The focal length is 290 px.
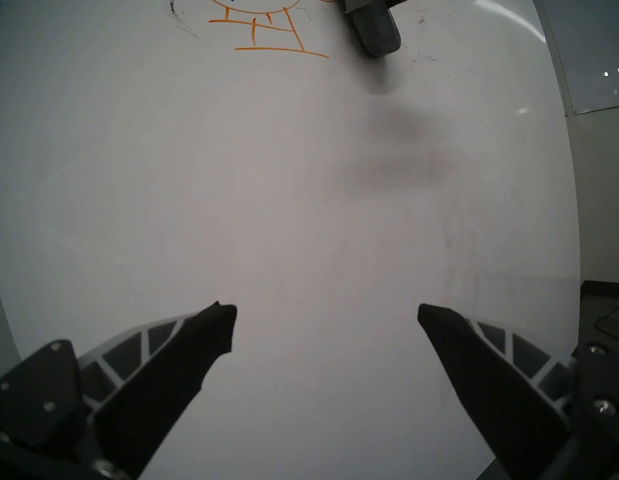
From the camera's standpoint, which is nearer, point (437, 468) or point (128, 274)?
point (128, 274)

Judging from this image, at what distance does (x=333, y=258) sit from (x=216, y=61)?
226 mm

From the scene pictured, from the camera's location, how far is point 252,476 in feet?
0.842

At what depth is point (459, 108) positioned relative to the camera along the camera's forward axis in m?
0.417

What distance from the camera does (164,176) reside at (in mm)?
230

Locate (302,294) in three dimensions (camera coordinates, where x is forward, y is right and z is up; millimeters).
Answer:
(288, -7, -55)

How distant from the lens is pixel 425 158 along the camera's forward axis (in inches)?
14.82

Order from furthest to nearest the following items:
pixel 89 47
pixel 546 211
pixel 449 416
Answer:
pixel 546 211 → pixel 449 416 → pixel 89 47

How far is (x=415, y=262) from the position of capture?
1.197 feet

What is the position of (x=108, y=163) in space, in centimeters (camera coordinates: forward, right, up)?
(21.1, -16.0, 6.0)

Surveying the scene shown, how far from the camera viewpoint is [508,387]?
6.2cm

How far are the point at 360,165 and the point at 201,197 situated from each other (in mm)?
179

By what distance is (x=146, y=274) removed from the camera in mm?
225

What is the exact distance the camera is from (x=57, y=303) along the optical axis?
19.3 centimetres

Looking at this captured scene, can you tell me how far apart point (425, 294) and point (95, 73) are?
0.432 meters

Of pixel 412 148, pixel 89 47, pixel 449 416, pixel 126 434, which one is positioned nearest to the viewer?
pixel 126 434

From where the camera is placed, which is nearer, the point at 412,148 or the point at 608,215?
the point at 412,148

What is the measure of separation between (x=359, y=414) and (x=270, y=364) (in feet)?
0.448

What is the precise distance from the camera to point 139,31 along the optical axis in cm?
21.5

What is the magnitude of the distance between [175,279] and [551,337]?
837 mm

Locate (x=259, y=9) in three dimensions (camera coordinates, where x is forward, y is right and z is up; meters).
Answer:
(0.266, -0.054, 0.240)

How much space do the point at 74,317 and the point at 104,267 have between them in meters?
0.046

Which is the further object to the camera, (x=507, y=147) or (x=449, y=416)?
(x=507, y=147)
